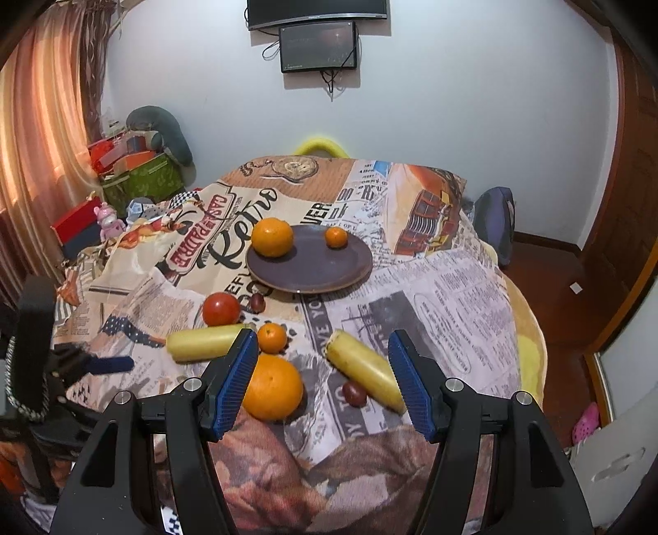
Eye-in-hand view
what is distance of the round dark-purple plate at 325,277 to the camera
Tell me briefly.
Depth: 369 mm.
What's the distance to the large orange at 272,238 from the camera position? Answer in a sentence.
That's 376 mm.
I want to know how far the large orange at 272,238 is from the small tangerine at 272,338. Tell me briefly.
About 166 mm apart.
What depth does the camera see the small tangerine at 272,338 at? Answer in a sentence.
That's 266 mm.
Need depth of the point at 312,205 from the camera. Tell me briefly.
Maybe 556 mm.
Less than 300 mm from the camera: is that where the point at 463,243 is? Reply YES or NO.
NO
Is the camera more than 200 mm away from the small mandarin at 336,238? Reply YES or NO.
YES
